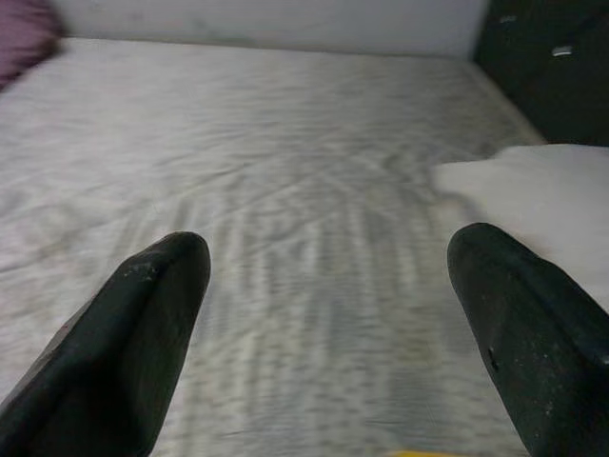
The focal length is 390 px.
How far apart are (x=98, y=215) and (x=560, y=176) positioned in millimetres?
638

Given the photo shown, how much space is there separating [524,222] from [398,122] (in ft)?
1.564

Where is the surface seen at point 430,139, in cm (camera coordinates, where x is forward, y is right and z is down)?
(81.3, 26.0, -18.6)

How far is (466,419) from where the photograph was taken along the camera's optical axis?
1.293 ft

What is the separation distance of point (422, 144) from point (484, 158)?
0.125 meters

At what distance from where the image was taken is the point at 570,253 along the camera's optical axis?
387 millimetres

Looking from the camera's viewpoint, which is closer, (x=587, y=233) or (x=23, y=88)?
(x=587, y=233)

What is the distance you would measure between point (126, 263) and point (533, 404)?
3.15 inches

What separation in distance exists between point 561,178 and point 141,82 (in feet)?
2.983

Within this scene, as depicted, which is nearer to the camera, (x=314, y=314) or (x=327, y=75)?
(x=314, y=314)

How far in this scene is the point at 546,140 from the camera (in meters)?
0.810

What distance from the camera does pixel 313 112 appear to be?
873 mm

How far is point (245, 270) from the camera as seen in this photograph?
52.1cm

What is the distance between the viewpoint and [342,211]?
622 millimetres

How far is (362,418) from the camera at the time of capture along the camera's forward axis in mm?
387

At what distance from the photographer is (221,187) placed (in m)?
0.652

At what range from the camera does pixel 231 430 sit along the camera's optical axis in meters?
0.371

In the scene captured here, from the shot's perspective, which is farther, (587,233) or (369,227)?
(369,227)

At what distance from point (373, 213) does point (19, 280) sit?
49.8 cm

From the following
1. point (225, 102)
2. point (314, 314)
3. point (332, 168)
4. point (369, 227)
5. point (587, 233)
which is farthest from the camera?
point (225, 102)

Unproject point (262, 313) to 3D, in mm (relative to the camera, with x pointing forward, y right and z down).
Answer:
(472, -54, 104)

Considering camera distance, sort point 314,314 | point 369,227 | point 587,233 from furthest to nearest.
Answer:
point 369,227, point 314,314, point 587,233

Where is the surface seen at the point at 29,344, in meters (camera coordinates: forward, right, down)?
(0.428, -0.306, 0.128)
